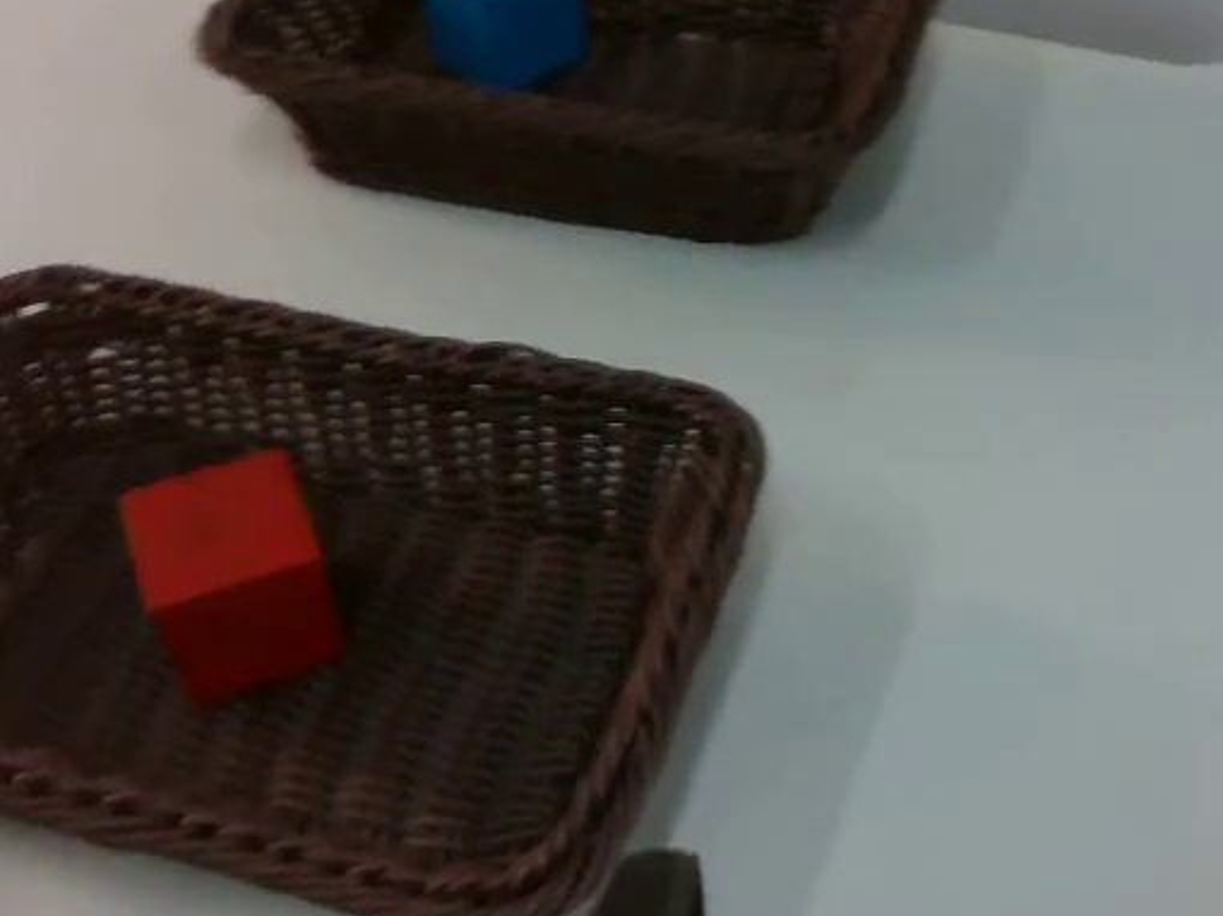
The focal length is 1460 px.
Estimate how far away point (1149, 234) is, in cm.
62.3
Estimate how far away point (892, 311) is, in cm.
59.3
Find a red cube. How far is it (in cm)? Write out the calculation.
Position in the image: (229, 570)
Endpoints: (198, 473), (268, 680)
Span in the image = √((268 − 198)² + (680 − 473)²) = 219 px
Real span ≈ 6.7 cm
Distance = focal length × real span ÷ span in the image = 1460 × 6.7 ÷ 219 = 44.7 cm
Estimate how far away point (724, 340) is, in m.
0.583
